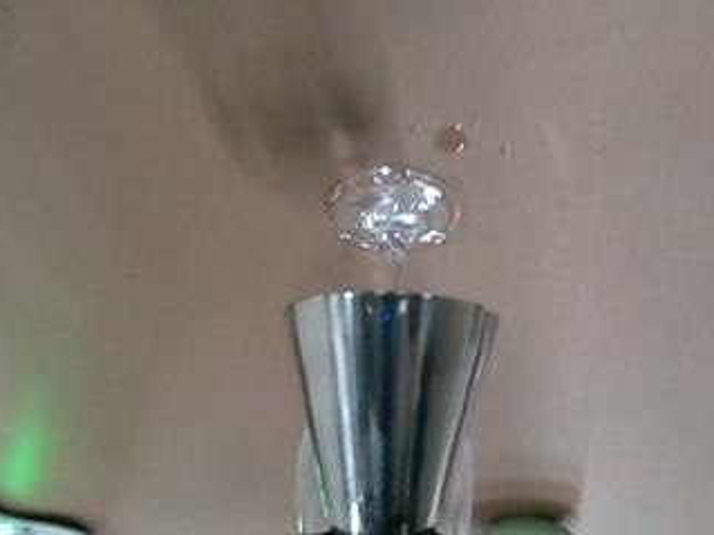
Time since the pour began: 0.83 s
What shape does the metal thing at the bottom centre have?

It is a tapered cone shape, wider at the top than at the bottom.

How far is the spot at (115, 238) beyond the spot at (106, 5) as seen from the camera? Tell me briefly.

0.133 metres farther.

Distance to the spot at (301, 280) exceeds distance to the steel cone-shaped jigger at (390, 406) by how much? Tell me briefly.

0.362 metres farther.

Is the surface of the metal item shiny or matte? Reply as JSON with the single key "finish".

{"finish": "shiny"}

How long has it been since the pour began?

It has been 0.83 s since the pour began.

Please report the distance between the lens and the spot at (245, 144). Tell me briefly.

That's 0.416 metres.

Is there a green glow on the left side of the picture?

Yes, there is a green glow on the left side.

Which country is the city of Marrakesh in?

Marrakesh is in Morocco.

